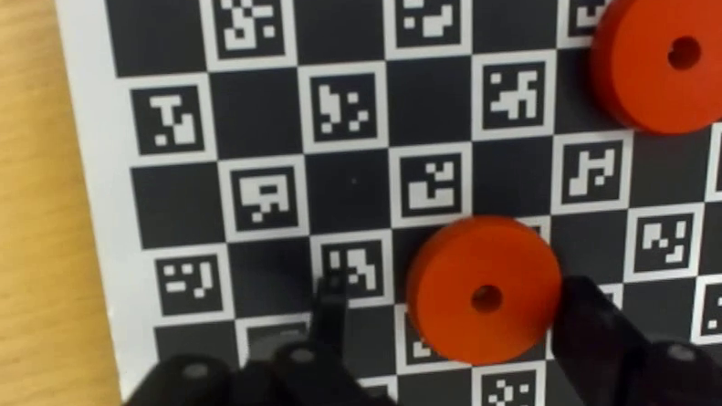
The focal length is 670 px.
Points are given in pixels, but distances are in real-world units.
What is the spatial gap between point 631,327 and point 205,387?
0.281 ft

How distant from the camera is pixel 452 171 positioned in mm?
162

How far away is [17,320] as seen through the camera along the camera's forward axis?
0.172m

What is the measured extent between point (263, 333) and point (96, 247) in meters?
0.045

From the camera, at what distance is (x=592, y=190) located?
167 millimetres

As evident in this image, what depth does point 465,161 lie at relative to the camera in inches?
6.35

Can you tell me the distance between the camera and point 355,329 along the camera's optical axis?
0.553ft

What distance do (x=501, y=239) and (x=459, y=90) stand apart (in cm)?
3.6

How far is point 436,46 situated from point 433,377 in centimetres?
8.4

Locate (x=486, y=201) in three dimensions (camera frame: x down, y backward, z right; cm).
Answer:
(0.0, -16.4, 3.0)

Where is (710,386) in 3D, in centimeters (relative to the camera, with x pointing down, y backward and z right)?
(3.1, -11.6, 6.0)

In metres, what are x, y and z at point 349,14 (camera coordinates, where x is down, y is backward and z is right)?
(-0.042, -0.149, -0.003)

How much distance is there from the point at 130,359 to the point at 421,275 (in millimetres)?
75

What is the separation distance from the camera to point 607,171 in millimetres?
167

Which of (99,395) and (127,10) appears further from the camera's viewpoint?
(99,395)

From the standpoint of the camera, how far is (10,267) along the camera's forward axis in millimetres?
169

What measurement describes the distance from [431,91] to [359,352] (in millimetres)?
68

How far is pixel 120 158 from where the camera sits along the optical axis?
15.1cm

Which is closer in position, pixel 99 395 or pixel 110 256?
pixel 110 256

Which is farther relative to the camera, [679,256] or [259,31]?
[679,256]

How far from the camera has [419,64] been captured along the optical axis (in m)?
0.154
